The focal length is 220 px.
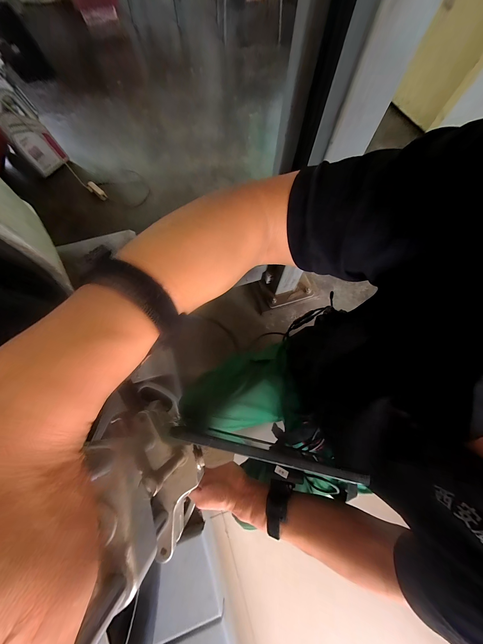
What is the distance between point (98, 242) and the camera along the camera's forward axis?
2.442 feet

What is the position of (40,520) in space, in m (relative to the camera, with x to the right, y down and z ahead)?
(-0.079, 0.078, 0.086)

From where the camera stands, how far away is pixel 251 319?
975 millimetres

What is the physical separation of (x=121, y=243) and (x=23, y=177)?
3.429 feet

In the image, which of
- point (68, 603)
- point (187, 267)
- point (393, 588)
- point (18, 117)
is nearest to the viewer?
point (68, 603)

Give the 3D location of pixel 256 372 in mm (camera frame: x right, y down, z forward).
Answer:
(37, 125, 544)

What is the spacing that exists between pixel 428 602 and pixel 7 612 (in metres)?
0.381

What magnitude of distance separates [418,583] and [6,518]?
391 mm

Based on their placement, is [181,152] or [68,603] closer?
[68,603]

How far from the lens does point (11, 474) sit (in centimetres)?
8.7

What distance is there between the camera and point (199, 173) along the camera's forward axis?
1.273 metres

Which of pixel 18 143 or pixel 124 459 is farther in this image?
pixel 18 143

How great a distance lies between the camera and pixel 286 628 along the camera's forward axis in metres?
0.688

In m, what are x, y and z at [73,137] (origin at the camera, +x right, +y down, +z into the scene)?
(-1.004, -1.100, 1.301)

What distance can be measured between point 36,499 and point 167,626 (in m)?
0.705

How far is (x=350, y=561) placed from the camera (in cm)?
29.7

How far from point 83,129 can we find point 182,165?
0.653m

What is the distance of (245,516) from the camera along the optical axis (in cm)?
37.6

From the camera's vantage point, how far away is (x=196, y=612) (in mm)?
491

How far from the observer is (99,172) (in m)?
1.241

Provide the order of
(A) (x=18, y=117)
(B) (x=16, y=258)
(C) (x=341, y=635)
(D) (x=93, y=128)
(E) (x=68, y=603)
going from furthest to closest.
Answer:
1. (D) (x=93, y=128)
2. (A) (x=18, y=117)
3. (C) (x=341, y=635)
4. (B) (x=16, y=258)
5. (E) (x=68, y=603)

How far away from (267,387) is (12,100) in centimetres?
174.0

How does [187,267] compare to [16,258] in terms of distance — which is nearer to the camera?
[187,267]
